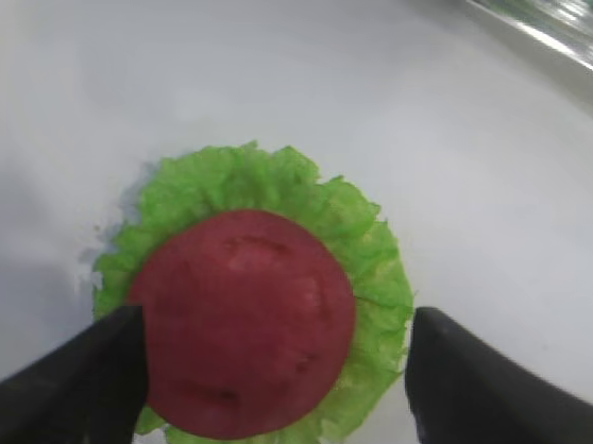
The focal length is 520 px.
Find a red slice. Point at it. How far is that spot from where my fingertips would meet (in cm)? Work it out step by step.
Where the fingertips would meet: at (279, 345), depth ≈ 12.2 cm
Red slice: at (247, 297), depth ≈ 17.5 cm
Ahead = object depth - fingertip depth = 17.5 - 12.2 = 5.3 cm
Right of the fingertips ≈ -1.1 cm
Down from the fingertips ≈ -0.5 cm
Distance = √(ahead² + right² + down²) = √(5.3² + (-1.1)² + (-0.5)²) = 5.4 cm
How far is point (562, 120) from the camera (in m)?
0.206
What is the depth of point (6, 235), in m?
0.205
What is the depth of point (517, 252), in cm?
21.2
